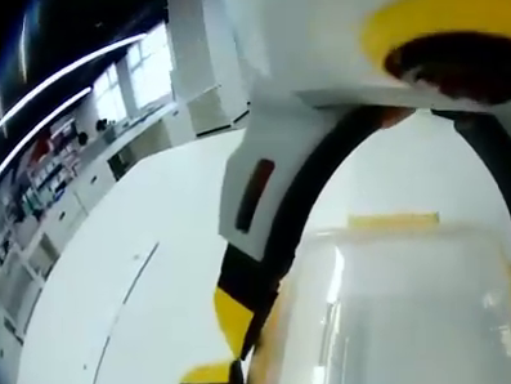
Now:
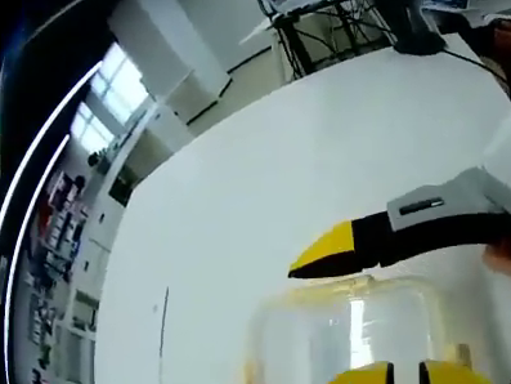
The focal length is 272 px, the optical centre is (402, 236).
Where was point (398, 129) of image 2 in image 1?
[432, 164]
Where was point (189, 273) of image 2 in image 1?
[190, 234]
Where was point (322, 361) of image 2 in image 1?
[336, 330]
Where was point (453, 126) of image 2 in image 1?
[478, 171]
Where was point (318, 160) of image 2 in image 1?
[356, 171]
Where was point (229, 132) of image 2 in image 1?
hidden
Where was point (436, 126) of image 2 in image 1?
[465, 169]
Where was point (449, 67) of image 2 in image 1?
hidden
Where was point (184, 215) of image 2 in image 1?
[197, 188]
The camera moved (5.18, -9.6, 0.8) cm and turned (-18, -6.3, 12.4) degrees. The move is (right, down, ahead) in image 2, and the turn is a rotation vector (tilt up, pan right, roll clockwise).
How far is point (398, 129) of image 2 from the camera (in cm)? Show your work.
Match in image 1: (432, 164)
Lens distortion: too large to triangulate
Estimated depth ≈ 32.3 cm
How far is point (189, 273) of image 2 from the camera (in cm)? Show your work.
Match in image 1: (190, 234)
Lens distortion: too large to triangulate
Estimated depth ≈ 31.7 cm
